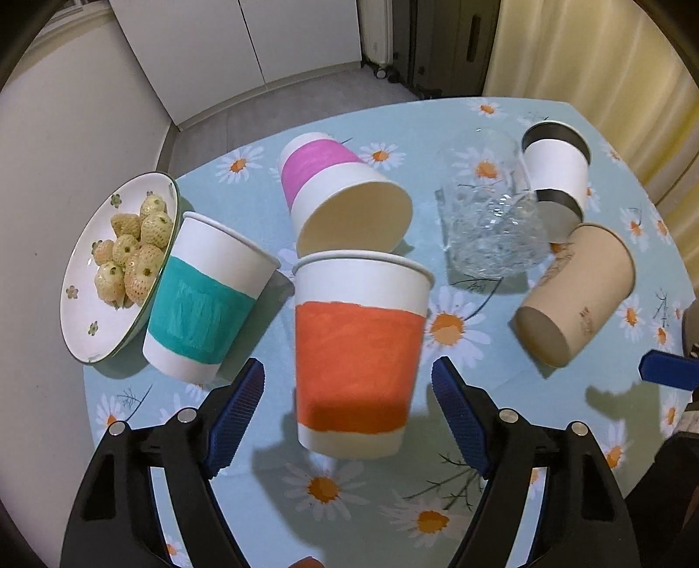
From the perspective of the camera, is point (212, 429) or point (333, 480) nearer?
point (212, 429)

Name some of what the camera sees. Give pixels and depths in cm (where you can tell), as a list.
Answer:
- teal-banded cup (205, 301): 13.0 cm
- orange-banded cup (356, 354): 11.1 cm
- black-and-white cup (555, 171): 14.6 cm
- pink-banded cup (341, 192): 12.5 cm
- clear glass (489, 218)
- brown cup (576, 301): 11.4 cm

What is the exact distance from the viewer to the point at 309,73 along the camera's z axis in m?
1.009

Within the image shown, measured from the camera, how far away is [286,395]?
164 mm

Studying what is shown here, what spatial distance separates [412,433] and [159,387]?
0.195 metres

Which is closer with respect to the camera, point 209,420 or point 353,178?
point 209,420

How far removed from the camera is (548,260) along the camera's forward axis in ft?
0.590

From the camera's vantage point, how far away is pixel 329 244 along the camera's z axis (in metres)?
0.153

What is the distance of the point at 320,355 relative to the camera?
0.115m

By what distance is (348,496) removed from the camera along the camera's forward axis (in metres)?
0.137

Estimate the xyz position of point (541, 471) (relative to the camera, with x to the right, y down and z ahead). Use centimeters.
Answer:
(13.8, 12.9, 12.5)

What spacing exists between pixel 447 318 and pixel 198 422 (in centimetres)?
15.6

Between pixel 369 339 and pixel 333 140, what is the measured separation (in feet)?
0.474

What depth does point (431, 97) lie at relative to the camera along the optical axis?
844mm

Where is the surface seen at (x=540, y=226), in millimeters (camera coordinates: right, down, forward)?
(119, -41, 136)

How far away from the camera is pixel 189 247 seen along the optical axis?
5.03 inches

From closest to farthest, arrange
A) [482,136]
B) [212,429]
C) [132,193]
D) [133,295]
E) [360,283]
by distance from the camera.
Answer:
[212,429] → [360,283] → [482,136] → [133,295] → [132,193]

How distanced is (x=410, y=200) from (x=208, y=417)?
0.480ft
